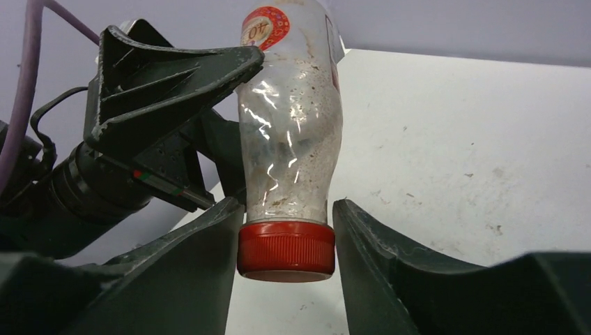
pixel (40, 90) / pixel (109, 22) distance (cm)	15.5
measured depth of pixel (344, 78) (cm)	77.3
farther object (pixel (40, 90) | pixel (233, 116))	pixel (233, 116)
